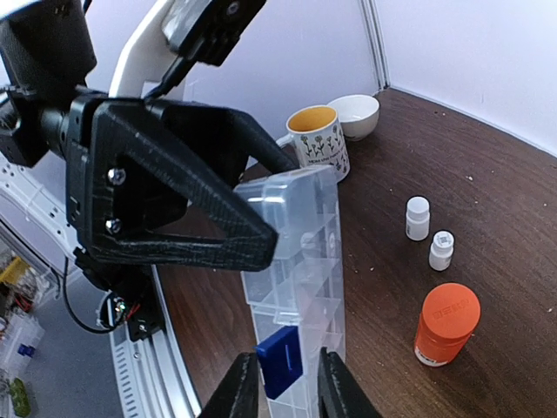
Operator: Is the horizontal gap from the orange bottle located at [449, 318] to the left edge bigger than half the image width?
(A) yes
(B) no
Robot: (A) yes
Operator: Taking horizontal pixel position as a number rising toward the right, does the small white bottle located at [419, 205] score lower than the patterned mug?
(A) yes
(B) no
Robot: (B) no
Operator: Mirror the photo across its vertical centre line. From the patterned mug, which way is the orange bottle located at [449, 318] now, right or left?
(A) left
(B) right
Robot: (A) left
Operator: Reading the image from its top edge downward, does the patterned mug come before the small white bottle located at [419, 205]?
(A) no
(B) yes
Robot: (B) yes
Operator: Would pulling the small white bottle located at [419, 205] to the left bring it closer to the centre of the photo?
(A) no
(B) yes
Robot: (B) yes
